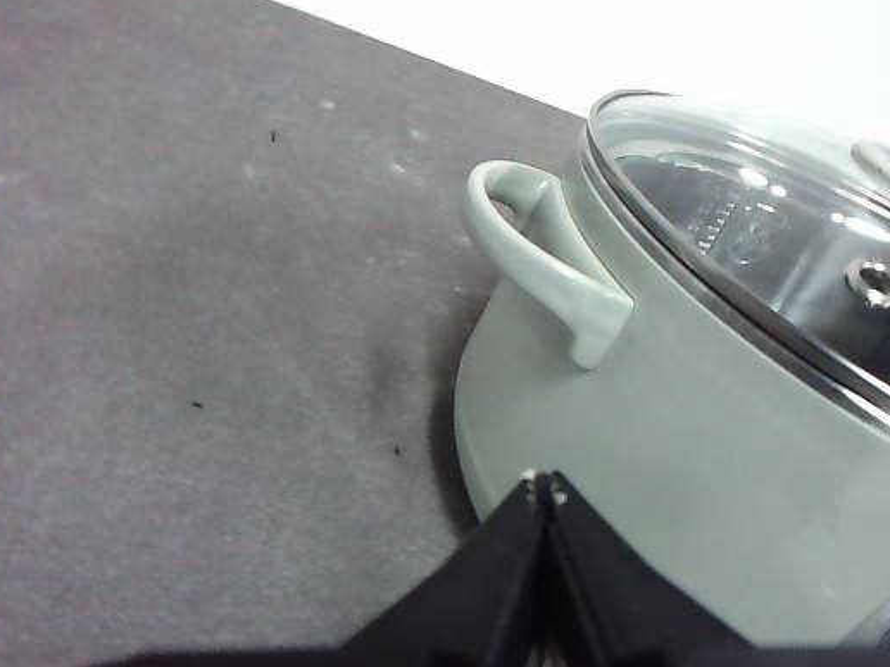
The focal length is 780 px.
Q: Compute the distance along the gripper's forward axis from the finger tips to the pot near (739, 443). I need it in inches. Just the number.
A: 2.0
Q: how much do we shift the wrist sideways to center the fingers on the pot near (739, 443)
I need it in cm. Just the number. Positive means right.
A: +4.6
